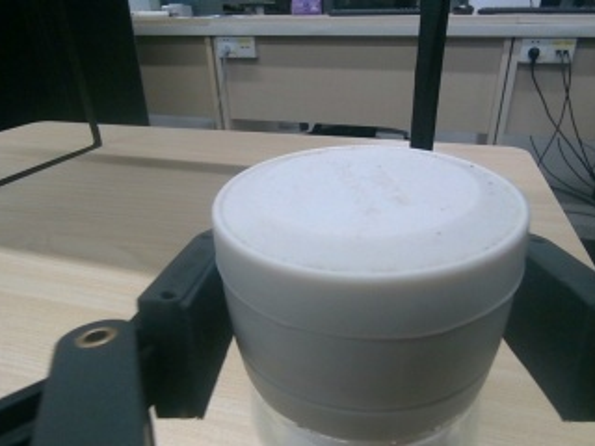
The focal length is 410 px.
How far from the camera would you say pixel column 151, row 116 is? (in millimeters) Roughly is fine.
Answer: 1983 millimeters
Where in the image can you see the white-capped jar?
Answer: column 370, row 279
